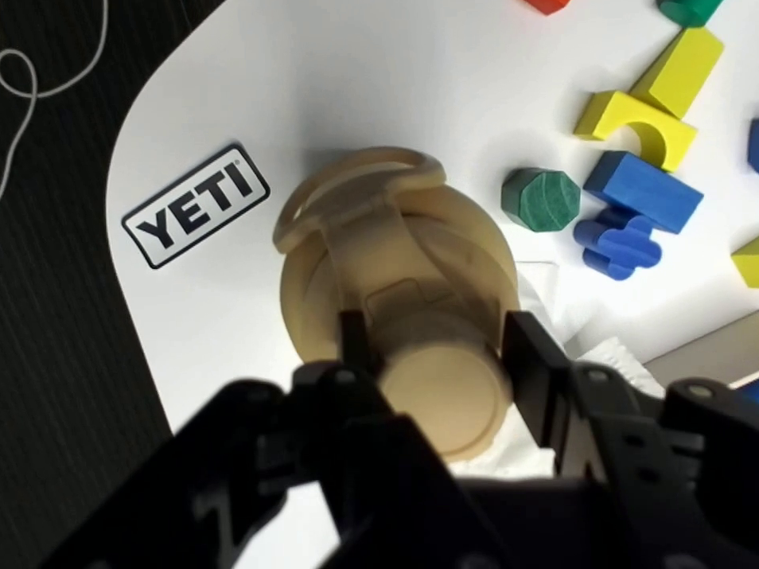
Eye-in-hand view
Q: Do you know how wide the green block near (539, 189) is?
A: 0.048 m
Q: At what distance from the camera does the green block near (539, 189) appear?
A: 0.364 m
